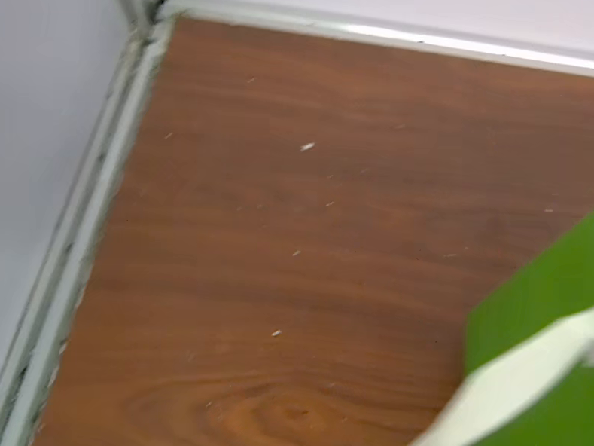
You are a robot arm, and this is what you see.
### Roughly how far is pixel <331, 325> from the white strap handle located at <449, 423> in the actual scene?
27.7cm

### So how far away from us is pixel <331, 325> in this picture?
42.3cm

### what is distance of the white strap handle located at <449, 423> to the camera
14.8cm

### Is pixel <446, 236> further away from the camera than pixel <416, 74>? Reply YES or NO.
NO

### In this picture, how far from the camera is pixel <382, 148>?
50.5cm

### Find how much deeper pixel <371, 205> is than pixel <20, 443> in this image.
6.7cm

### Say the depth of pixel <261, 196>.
48.8cm

